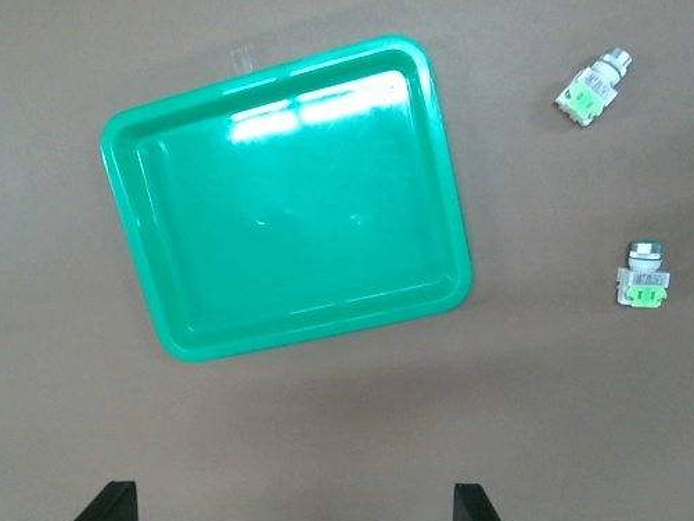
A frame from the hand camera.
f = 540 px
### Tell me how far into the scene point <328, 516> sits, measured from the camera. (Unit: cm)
Close to 63.1 cm.

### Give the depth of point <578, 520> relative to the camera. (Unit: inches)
23.8 in from the camera.

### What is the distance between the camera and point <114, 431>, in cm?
Depth: 63.2 cm.

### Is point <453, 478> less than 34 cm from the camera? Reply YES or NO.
NO

